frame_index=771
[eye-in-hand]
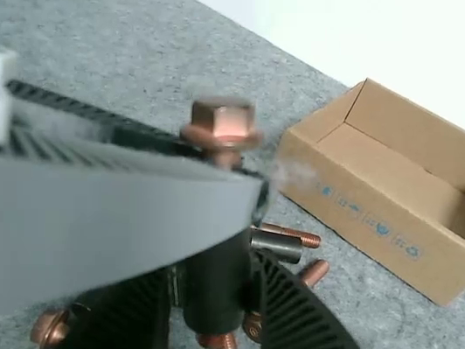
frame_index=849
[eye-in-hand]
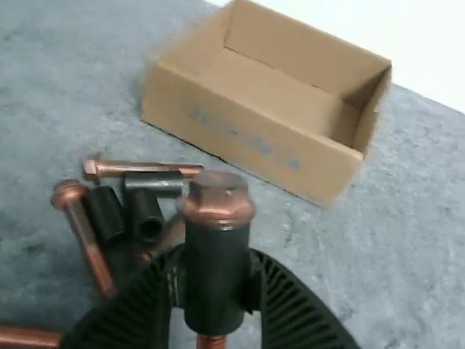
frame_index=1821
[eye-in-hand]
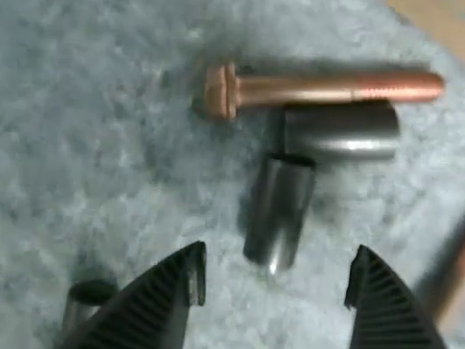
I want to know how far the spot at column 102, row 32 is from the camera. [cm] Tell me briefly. Estimated at 13.2 cm.
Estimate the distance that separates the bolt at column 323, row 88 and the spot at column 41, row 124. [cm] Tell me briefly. About 9.5 cm.
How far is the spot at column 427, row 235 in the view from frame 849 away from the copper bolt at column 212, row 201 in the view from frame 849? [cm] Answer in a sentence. They're about 22.4 cm apart.
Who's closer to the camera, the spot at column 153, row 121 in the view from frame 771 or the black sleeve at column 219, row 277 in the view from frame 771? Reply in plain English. The black sleeve at column 219, row 277 in the view from frame 771, I think.
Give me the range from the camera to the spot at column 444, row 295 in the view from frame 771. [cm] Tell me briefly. About 24.9 cm.
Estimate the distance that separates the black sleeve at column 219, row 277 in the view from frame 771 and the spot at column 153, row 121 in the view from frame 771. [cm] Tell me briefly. Just about 24.3 cm.
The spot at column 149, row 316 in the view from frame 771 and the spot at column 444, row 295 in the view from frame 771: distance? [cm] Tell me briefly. About 22.5 cm, straight-line.
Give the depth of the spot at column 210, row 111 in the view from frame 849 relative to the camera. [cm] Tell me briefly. Depth: 25.3 cm.
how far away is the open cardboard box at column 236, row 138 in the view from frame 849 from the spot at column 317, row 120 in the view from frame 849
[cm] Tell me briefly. Just about 10.8 cm.
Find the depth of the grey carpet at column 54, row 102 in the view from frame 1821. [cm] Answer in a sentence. I'd say 13.6 cm.
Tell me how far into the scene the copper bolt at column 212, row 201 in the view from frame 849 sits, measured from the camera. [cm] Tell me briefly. 10.4 cm, roughly.
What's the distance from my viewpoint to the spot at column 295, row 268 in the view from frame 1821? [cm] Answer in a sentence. It's 14.0 cm away.
